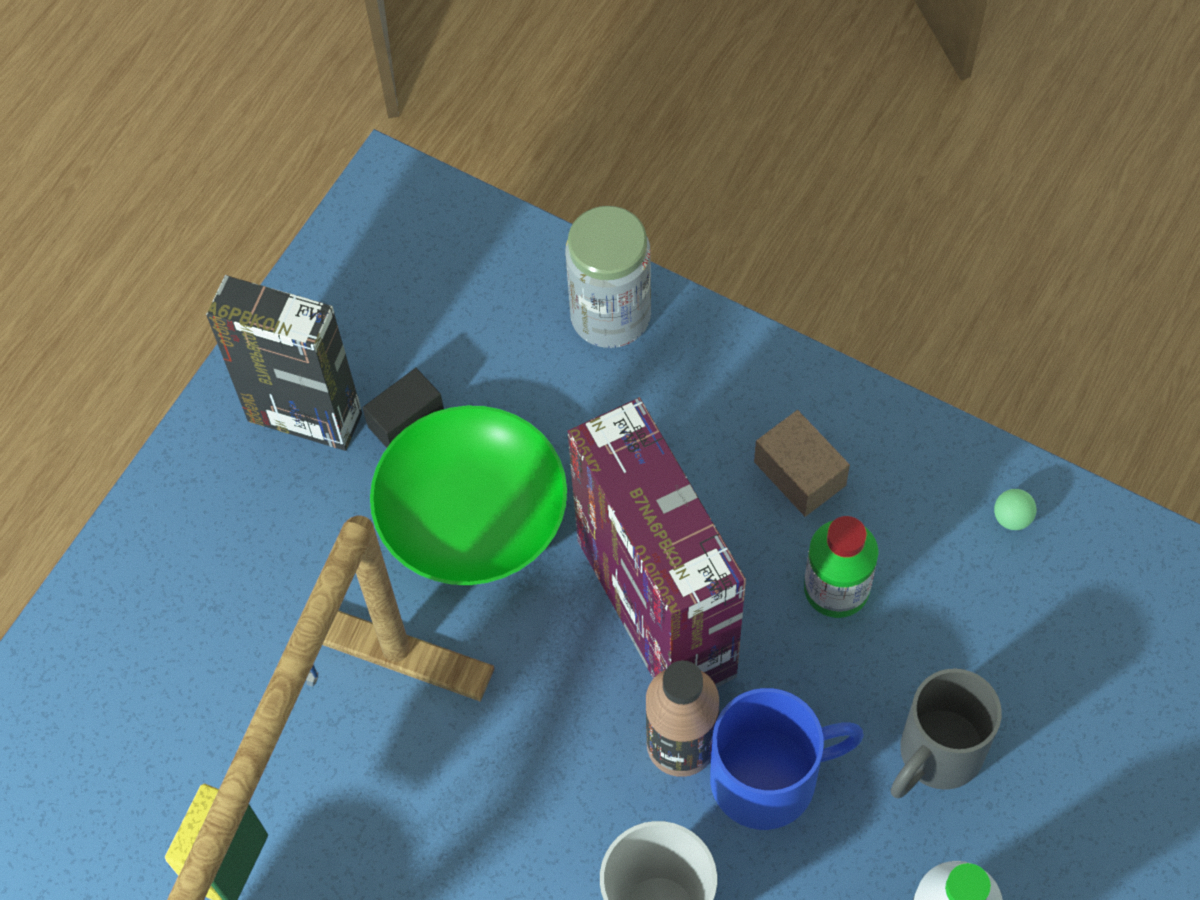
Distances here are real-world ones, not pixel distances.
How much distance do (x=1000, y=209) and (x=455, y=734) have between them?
1.21 meters

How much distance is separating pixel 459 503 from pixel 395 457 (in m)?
0.07

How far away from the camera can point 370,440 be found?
1.86m

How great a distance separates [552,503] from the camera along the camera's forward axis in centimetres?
181.1

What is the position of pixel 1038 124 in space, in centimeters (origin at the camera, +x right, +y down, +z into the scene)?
(54.7, -40.6, 269.9)

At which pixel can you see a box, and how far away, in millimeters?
(286, 361), 1731 millimeters

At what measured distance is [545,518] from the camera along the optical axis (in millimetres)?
1809

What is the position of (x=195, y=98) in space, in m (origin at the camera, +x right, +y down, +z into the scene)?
(-0.514, -0.447, 2.750)

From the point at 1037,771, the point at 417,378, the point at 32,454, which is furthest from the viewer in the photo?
the point at 32,454

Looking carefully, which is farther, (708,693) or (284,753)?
(284,753)

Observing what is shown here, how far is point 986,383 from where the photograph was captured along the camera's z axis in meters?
2.54

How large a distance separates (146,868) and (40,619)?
237 mm

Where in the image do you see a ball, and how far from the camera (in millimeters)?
(1015, 509), 1783 millimeters

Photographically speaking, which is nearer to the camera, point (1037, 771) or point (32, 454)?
point (1037, 771)

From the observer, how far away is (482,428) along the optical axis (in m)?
1.84

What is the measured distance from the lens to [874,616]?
1.78m

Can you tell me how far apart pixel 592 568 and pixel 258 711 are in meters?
0.40

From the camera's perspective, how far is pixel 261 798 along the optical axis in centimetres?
172.7

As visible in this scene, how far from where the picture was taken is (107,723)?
1.76 metres
